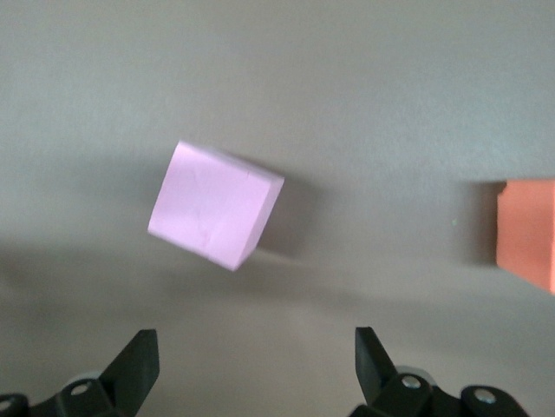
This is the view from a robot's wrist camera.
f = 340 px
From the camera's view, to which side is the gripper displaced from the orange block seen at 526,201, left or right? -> Left.
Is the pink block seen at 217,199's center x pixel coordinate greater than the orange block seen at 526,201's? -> No.
